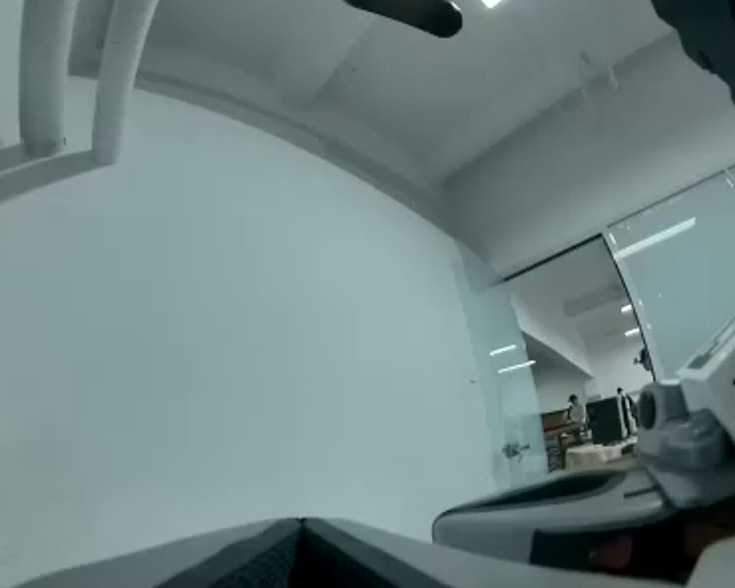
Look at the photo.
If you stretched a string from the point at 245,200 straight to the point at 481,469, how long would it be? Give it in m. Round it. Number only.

1.6

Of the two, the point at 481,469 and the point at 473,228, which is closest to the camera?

point at 481,469

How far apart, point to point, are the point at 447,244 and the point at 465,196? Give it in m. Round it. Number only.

0.8

